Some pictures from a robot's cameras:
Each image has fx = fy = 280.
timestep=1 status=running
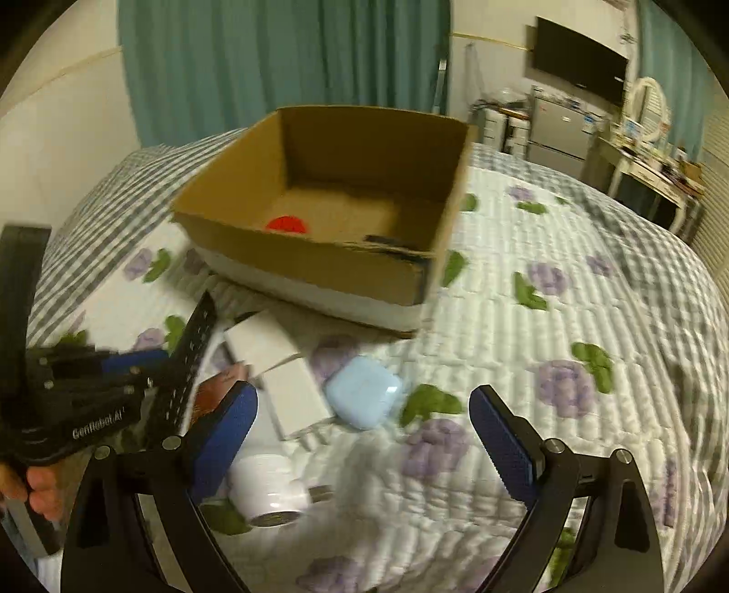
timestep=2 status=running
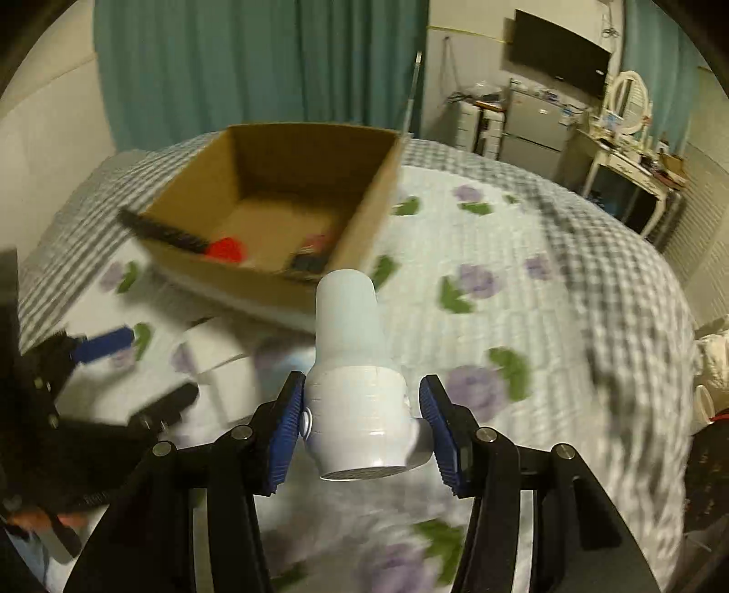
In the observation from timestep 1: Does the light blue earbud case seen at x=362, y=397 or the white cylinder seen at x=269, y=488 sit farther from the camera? The light blue earbud case.
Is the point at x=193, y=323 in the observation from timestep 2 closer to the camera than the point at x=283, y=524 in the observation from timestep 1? No.
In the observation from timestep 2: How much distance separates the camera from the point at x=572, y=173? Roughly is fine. 140 cm.
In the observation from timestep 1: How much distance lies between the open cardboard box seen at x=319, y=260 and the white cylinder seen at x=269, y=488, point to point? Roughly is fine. 14 cm.
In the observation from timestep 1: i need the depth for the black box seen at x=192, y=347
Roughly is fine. 20 cm.
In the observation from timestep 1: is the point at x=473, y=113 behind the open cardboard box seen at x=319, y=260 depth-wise Yes.
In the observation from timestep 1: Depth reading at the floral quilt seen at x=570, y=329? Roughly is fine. 18 cm.
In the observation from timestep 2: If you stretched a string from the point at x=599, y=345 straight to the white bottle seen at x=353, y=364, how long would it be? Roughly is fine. 20 cm.
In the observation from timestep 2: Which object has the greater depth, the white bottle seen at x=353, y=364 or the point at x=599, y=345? The point at x=599, y=345.
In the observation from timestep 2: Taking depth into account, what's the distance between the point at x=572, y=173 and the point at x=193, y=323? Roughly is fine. 221 cm.
